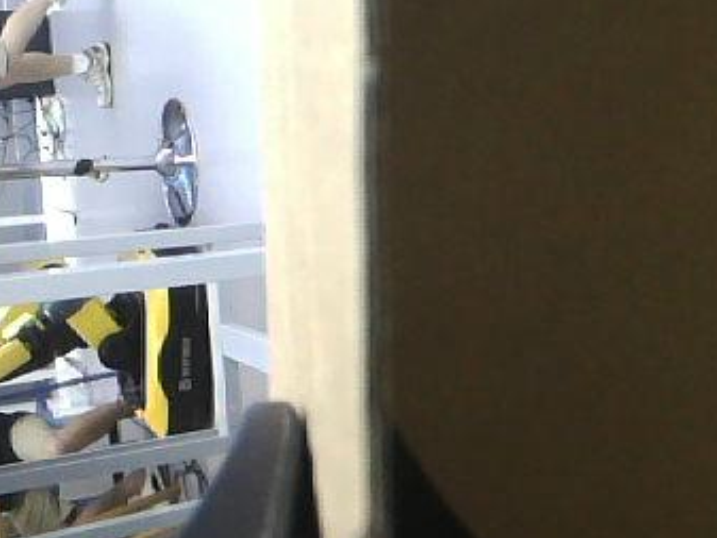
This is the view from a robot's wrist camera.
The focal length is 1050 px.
> Compare the spot at x=171, y=326 with the spot at x=364, y=515: which one is closer to the camera?
a: the spot at x=171, y=326
b: the spot at x=364, y=515
b
> Compare the depth of the spot at x=188, y=156 and the spot at x=198, y=534; which is closer to the camera?
a: the spot at x=188, y=156
b: the spot at x=198, y=534
b
> distance camera the spot at x=356, y=492
Round it.
0.1 metres
> How far away from the viewer does the spot at x=47, y=290 sit?
a: 9.6 metres
b: 1.6 metres
c: 5.3 metres
d: 2.9 metres
b
> Using depth, how far is the spot at x=171, y=326 from the spot at x=356, y=492?
a: 2.9 metres
b: 1.8 metres
a
> Camera distance of the spot at x=164, y=277?
a: 1.7 metres
b: 1.0 metres
c: 0.6 metres
d: 2.8 metres
a
